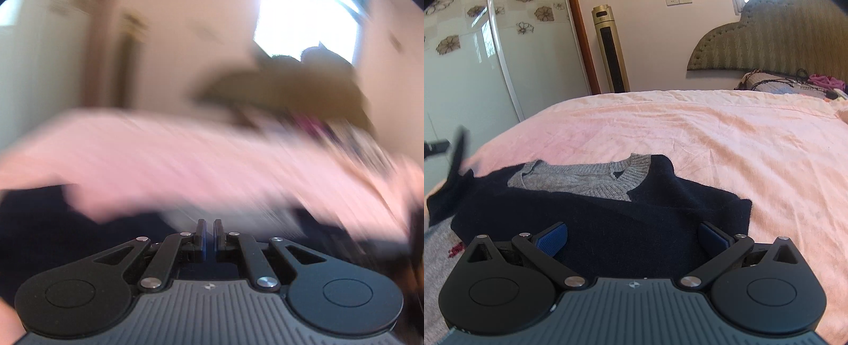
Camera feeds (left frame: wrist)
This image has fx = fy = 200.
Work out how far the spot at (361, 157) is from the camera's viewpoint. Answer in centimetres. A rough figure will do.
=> It's about 104 centimetres away.
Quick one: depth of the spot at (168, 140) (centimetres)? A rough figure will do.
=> About 47 centimetres.
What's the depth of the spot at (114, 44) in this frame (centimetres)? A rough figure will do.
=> Roughly 107 centimetres from the viewpoint.
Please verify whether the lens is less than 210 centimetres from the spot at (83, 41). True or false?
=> true
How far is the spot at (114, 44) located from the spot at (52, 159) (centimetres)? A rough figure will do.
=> roughly 126 centimetres
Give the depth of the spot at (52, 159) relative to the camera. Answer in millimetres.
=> That's 285 millimetres.
